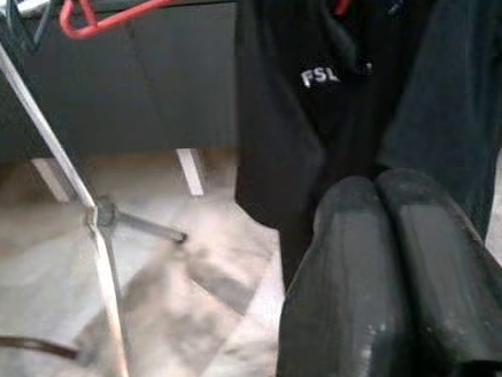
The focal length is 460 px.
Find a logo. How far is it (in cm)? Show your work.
Location: (322, 75)
Edge pixels: (302, 80), (334, 73)
Size in the image = √((334 − 302)² + (80 − 73)²) = 33 px
True size ≈ 3.4 cm
Depth = focal length × true size / size in the image = 460 × 3.4 / 33 = 47.4 cm
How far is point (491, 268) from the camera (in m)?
0.067
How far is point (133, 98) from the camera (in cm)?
92.0
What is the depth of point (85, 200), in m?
0.755
